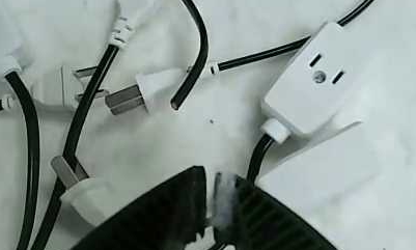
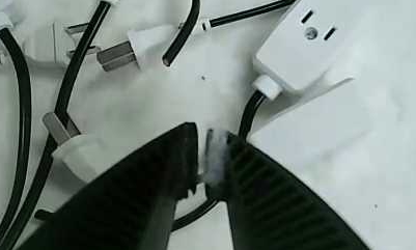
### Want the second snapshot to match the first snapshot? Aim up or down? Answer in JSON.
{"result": "up"}

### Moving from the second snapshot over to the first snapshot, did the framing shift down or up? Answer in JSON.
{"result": "up"}

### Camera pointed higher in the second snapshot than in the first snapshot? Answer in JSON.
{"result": "no"}

